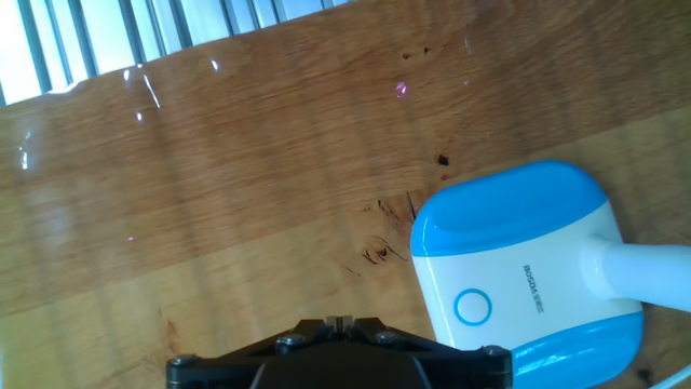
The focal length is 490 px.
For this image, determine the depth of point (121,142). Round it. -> It's about 40cm away.
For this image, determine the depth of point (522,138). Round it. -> It's about 40cm away.
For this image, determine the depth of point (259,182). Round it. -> It's about 40cm away.
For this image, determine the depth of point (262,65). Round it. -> It's about 40cm away.
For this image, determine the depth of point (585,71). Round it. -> It's about 40cm away.
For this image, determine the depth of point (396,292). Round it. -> It's about 39cm away.
